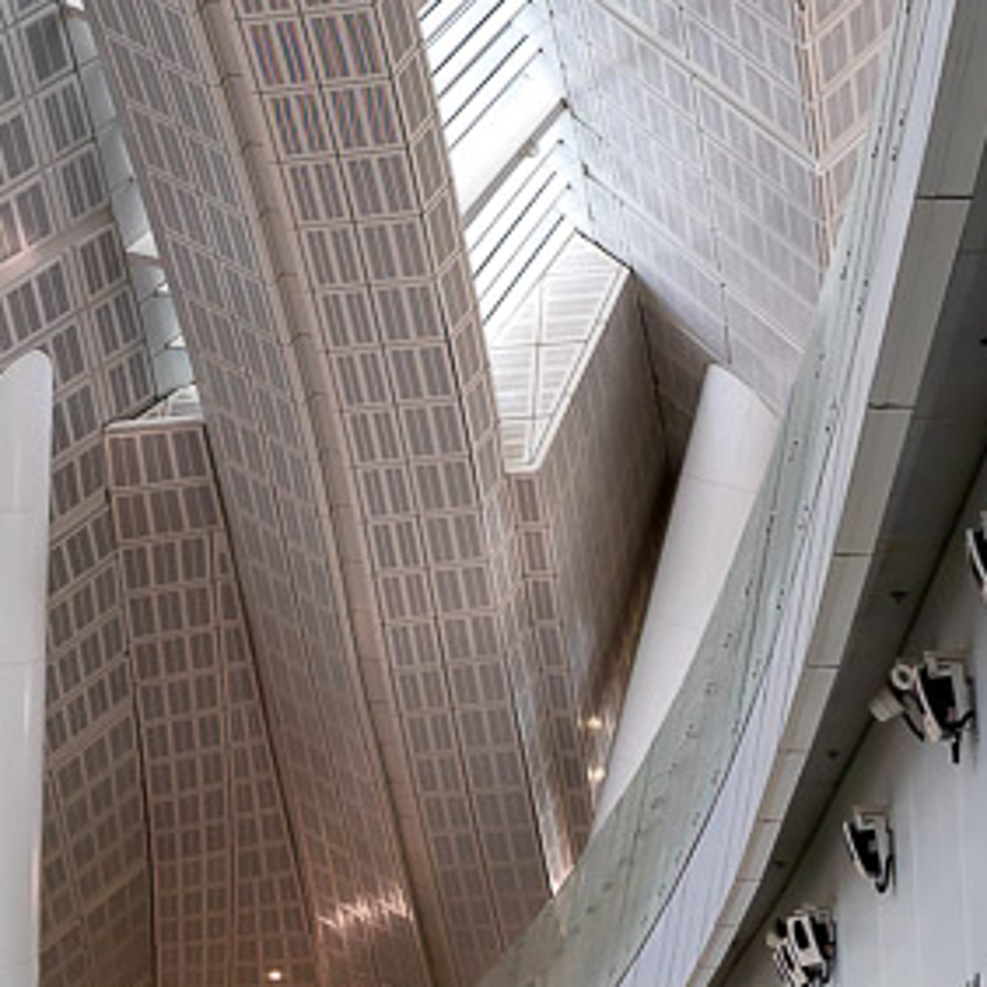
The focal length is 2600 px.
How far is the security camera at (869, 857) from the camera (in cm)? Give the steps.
Edge pixels: (868, 813), (877, 893)
Real size: about 30.1 cm
Size in the image = sqrt((877 - 868)^2 + (893 - 813)^2) = 81 px
Distance = focal length * real size / size in the image = 2600 * 30.1 / 81 = 966.2 cm
